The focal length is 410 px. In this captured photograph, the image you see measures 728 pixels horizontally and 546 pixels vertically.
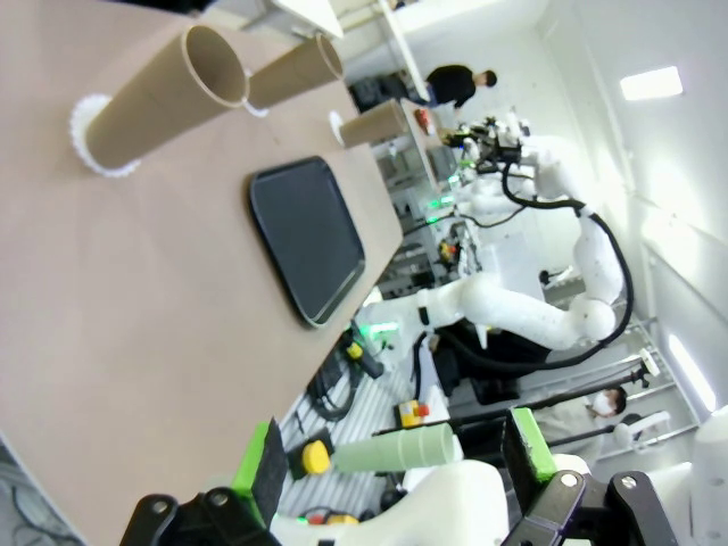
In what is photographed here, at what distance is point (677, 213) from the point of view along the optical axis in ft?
8.918

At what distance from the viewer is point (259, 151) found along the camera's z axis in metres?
0.637

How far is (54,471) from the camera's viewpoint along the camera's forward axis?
224 millimetres

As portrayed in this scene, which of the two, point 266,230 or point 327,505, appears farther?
point 327,505

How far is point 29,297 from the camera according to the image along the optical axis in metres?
0.248

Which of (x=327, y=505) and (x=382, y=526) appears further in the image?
(x=327, y=505)

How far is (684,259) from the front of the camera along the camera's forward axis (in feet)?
9.098

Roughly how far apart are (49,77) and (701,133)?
10.545ft

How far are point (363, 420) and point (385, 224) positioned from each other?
20.88 inches

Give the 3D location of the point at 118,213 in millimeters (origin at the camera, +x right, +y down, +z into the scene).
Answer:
(-244, -64, 356)

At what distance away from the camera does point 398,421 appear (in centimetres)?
123.6

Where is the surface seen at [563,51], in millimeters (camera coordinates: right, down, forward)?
(2198, -2523, 3771)

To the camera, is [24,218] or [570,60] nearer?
[24,218]

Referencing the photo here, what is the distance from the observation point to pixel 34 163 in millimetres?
269

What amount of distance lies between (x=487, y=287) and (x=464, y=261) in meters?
1.723

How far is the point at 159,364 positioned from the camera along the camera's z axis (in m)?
0.362

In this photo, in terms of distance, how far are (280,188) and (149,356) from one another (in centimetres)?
38.7

